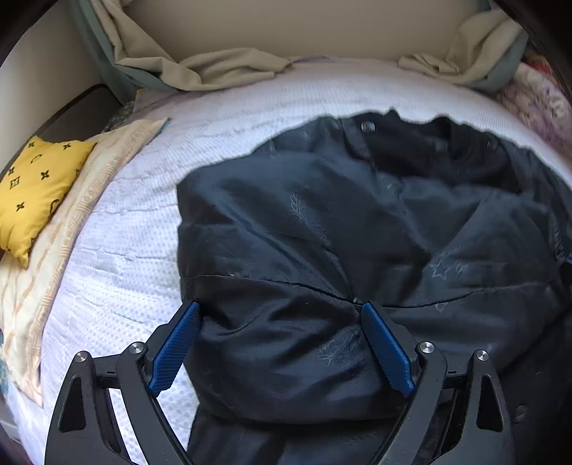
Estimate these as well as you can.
> Does the gap between the lens and the surface at column 360, row 328 exceed 20 cm?
no
> Can you tell how far the surface at column 370, row 74 is from the camera (centimetres)? No need to be exact. Leave out the unit.
39
> What's the camera-distance offset of the surface at column 159, row 133 beyond the surface at column 144, row 253 (centimetres)? No need to be exact. Leave out the unit.
18
> Which is farther out, the surface at column 293, row 300 or the surface at column 144, row 286?
surface at column 144, row 286
> Report the depth value at the surface at column 169, row 220. (Unit: centimetres) No need to be exact. Leave out the unit.
23
